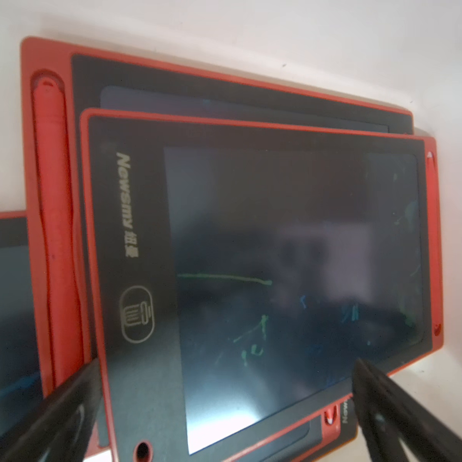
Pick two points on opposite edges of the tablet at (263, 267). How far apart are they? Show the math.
True size ≈ 14.7 cm
Edge pixels: (257, 122), (271, 438)
Size in the image = √((271 − 257)² + (438 − 122)²) = 316 px
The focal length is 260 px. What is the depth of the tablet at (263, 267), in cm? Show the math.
Depth = focal length × true size / size in the image = 260 × 14.7 / 316 = 12.1 cm
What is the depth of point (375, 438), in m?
0.083
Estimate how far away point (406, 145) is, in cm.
17.7
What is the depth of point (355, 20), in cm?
13.8
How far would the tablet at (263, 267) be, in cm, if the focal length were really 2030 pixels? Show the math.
Depth = focal length × true size / size in the image = 2030 × 14.7 / 316 = 94.4 cm
